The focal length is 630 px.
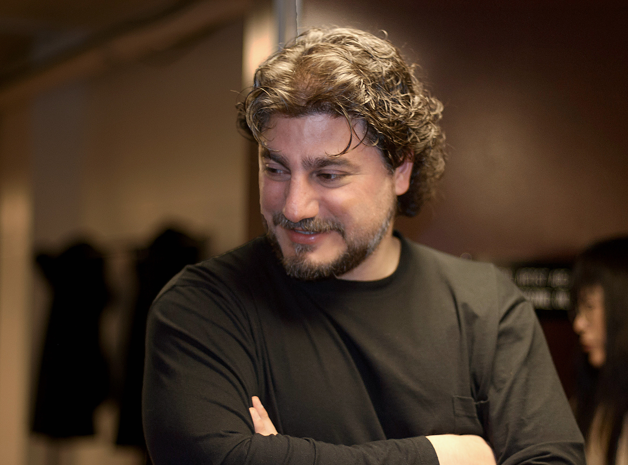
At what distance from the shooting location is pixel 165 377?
120 centimetres

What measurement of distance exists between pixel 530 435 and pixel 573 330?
3.69ft

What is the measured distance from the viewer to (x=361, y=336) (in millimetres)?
1354

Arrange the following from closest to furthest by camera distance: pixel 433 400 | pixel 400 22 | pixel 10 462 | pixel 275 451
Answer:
pixel 275 451, pixel 433 400, pixel 400 22, pixel 10 462

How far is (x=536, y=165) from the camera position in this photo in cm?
217

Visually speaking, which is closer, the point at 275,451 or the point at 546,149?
the point at 275,451

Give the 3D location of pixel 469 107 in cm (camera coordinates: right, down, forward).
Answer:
(50, -41, 206)

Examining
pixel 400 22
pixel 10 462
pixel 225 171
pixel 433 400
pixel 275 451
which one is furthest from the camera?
pixel 10 462

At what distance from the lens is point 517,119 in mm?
2160

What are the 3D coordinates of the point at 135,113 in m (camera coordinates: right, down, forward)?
(-1.17, -0.78, 4.14)

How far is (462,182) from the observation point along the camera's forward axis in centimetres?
211

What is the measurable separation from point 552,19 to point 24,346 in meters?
4.05

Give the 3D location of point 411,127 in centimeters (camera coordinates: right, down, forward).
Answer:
(23, -25, 149)

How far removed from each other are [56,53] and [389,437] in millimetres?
3961

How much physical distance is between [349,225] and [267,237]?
7.9 inches

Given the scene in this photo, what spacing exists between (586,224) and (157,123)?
2.67 meters

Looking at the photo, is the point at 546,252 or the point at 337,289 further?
the point at 546,252

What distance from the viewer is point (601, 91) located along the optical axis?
87.1 inches

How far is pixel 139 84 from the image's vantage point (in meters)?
4.10

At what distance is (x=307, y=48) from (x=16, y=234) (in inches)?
160

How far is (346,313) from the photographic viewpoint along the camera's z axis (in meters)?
1.38

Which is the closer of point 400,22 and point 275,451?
point 275,451

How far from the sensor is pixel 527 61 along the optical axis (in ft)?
7.00
